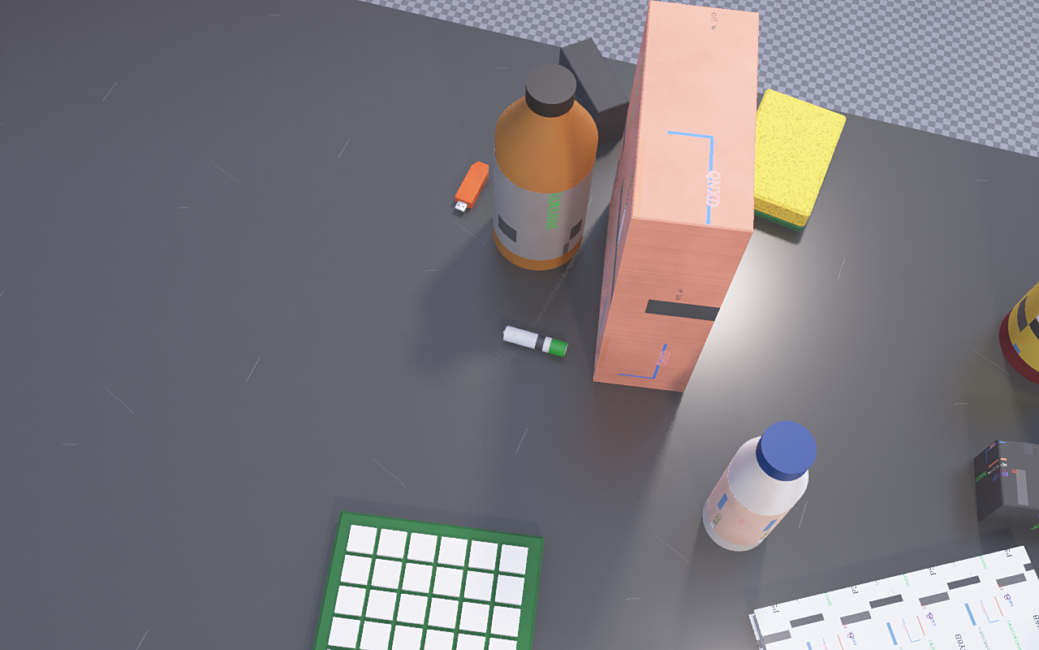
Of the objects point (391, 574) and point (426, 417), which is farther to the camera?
point (426, 417)

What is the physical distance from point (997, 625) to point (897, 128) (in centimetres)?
38.2

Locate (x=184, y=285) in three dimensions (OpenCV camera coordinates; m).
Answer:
(-0.236, -0.028, 0.772)

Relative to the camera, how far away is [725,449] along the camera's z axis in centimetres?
73.1

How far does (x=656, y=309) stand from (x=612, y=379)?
0.108 m

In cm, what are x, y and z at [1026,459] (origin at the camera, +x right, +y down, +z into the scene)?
(32.1, 8.5, 69.2)

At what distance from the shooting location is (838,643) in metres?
0.662

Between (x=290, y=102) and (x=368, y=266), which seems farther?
(x=290, y=102)

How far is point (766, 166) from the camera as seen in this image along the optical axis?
31.59 inches

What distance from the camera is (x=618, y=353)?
0.703 meters

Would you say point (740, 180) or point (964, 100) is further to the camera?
point (964, 100)

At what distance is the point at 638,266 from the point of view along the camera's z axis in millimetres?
601

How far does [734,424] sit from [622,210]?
7.25 inches

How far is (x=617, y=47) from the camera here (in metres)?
1.833

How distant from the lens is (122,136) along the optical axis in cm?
82.5

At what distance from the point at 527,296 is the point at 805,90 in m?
1.188

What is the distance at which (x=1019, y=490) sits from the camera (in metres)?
0.683
